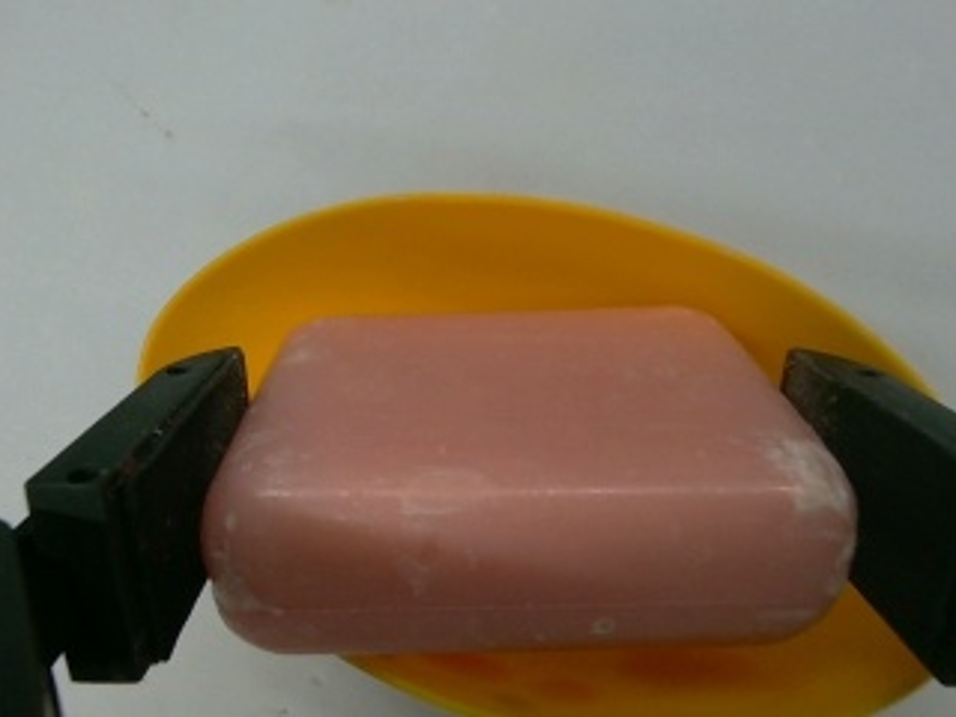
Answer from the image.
Pushing the small orange plastic footed bowl near <422, 252> to the pink soap bar moves it, in depth from the camera, closer
Along the image's vertical axis, the small orange plastic footed bowl near <422, 252> is displaced from the pink soap bar in this direction: up.
